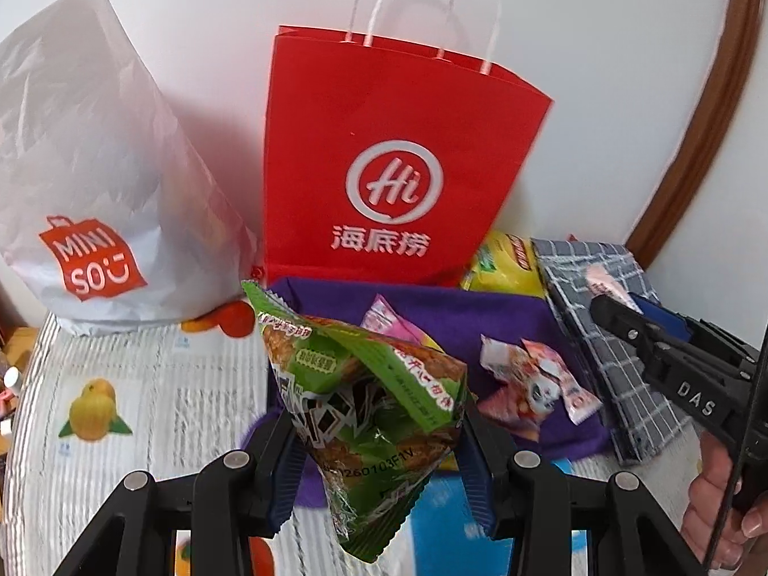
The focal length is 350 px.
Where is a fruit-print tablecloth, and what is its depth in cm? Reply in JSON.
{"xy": [102, 410], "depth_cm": 23.9}
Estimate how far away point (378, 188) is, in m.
0.29
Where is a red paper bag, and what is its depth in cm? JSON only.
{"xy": [398, 159], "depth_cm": 27.6}
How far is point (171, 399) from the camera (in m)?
0.27
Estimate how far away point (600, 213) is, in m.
0.54
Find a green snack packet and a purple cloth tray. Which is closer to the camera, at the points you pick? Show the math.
Green snack packet: pixel (370, 410), depth ≈ 8.0 cm
Purple cloth tray: pixel (506, 319), depth ≈ 41.3 cm
Compare the depths: 8.0 < 41.3
Closer to the camera: green snack packet
